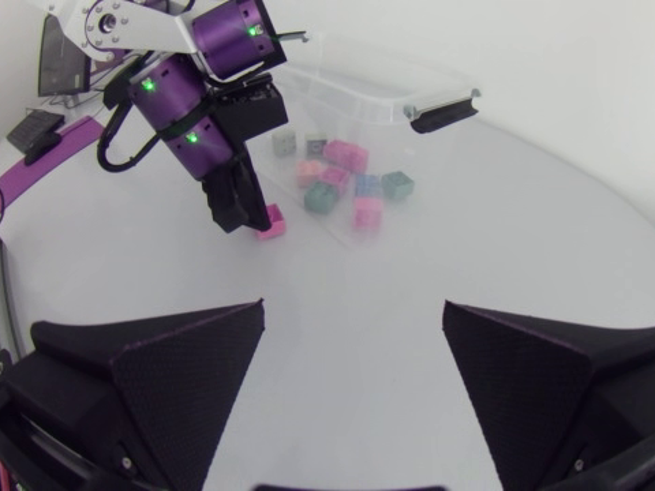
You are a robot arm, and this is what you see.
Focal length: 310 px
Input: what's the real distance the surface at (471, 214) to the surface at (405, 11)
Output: 526 mm
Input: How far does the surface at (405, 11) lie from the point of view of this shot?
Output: 548 mm
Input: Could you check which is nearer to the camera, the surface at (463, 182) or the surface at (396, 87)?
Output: the surface at (396, 87)
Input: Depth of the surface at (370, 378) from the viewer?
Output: 241 mm
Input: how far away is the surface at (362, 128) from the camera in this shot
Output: 228 mm
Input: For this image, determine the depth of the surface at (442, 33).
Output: 537 mm
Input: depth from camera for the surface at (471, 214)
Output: 381 mm
